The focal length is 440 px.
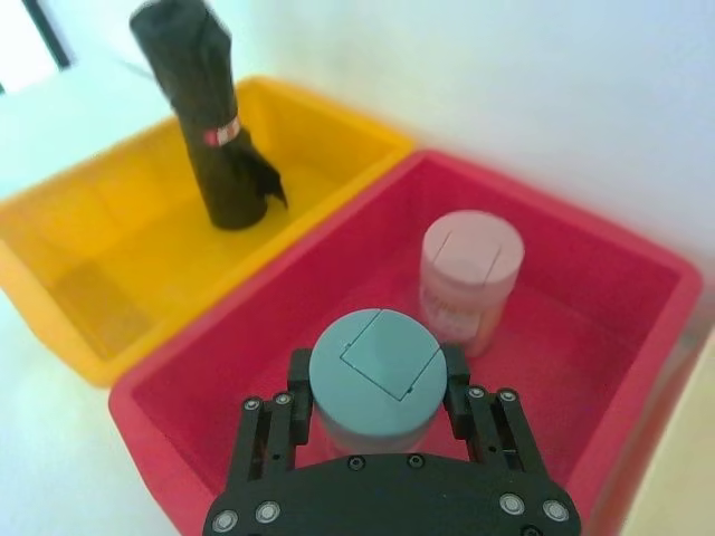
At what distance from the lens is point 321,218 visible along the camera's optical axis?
25.7cm

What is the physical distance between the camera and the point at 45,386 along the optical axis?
0.274m

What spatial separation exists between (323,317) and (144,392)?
0.385ft

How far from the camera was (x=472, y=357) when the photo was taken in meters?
0.264

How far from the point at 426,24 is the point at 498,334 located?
0.652 ft

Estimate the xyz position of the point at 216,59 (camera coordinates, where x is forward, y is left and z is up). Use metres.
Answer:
(0.249, 0.082, 0.119)

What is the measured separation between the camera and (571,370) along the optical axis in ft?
0.836

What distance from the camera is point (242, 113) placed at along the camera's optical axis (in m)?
0.374

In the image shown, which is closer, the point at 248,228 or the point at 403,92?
the point at 403,92

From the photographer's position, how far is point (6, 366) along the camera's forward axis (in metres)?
0.284

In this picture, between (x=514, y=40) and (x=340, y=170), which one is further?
(x=340, y=170)

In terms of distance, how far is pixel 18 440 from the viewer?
0.833 ft

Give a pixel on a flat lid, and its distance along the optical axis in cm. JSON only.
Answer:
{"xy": [373, 375], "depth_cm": 14.6}

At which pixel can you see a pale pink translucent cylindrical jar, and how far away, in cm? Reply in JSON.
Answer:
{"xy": [472, 279], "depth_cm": 20.7}

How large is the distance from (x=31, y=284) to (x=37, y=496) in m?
0.114

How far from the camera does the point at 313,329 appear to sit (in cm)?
28.1

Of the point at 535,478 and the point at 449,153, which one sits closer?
the point at 535,478

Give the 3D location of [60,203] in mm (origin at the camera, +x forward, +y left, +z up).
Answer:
(303, 208, 45)

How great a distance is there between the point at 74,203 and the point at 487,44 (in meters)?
0.295
